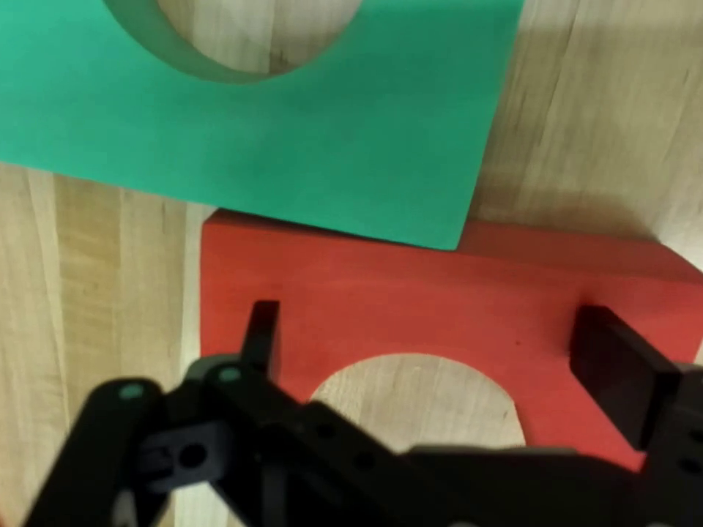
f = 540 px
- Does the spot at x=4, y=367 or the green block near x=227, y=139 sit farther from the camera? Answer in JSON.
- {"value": "spot at x=4, y=367"}
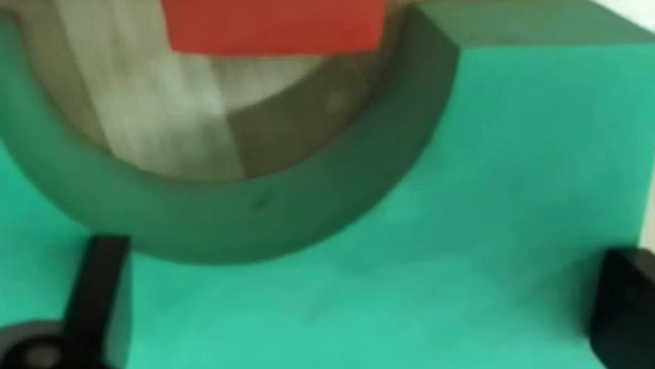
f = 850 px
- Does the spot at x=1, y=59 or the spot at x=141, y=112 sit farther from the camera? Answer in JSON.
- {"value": "spot at x=141, y=112"}
